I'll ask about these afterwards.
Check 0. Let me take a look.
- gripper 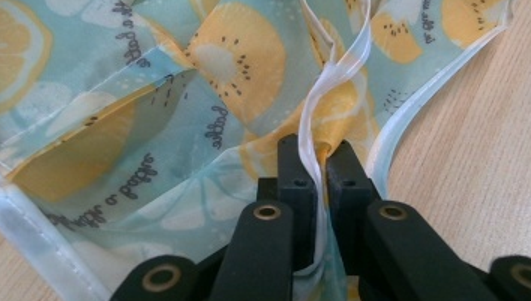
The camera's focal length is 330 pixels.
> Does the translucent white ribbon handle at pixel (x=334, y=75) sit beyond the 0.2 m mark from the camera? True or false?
False.
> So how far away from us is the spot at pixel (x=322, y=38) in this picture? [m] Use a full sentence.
The z-distance from the camera to the spot at pixel (x=322, y=38) is 0.103 m.
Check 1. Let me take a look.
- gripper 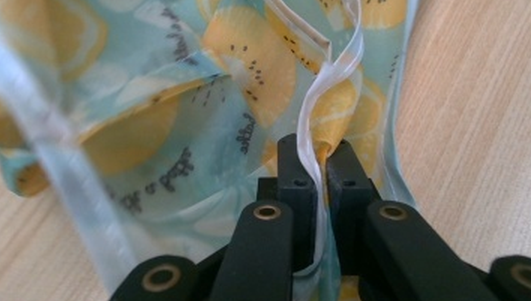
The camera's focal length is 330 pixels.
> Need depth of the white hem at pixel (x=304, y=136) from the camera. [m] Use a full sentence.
The white hem at pixel (x=304, y=136) lies at roughly 0.093 m from the camera.
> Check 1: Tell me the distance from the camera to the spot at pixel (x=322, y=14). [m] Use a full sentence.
The z-distance from the camera to the spot at pixel (x=322, y=14) is 0.116 m.
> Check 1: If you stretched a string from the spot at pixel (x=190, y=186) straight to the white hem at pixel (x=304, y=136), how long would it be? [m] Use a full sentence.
Between the spot at pixel (x=190, y=186) and the white hem at pixel (x=304, y=136), the distance is 0.039 m.
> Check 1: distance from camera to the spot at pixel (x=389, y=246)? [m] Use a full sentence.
In camera coordinates, the spot at pixel (x=389, y=246) has a depth of 0.061 m.
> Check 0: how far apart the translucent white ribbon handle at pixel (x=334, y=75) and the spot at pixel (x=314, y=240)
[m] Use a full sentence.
As the crow flies, the translucent white ribbon handle at pixel (x=334, y=75) to the spot at pixel (x=314, y=240) is 0.048 m.
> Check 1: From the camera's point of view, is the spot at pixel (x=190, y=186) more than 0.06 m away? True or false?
True.
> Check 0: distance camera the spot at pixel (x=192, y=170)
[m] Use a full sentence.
The camera depth at the spot at pixel (x=192, y=170) is 0.098 m.
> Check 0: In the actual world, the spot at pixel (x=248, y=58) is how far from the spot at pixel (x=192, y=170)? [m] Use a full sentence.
The vector from the spot at pixel (x=248, y=58) to the spot at pixel (x=192, y=170) has a length of 0.039 m.
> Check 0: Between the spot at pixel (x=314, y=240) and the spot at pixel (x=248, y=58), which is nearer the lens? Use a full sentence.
Looking at the spot at pixel (x=248, y=58) and the spot at pixel (x=314, y=240), what sits nearer the lens is the spot at pixel (x=314, y=240).
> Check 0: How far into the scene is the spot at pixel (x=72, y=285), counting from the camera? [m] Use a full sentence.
The spot at pixel (x=72, y=285) sits 0.080 m from the camera.
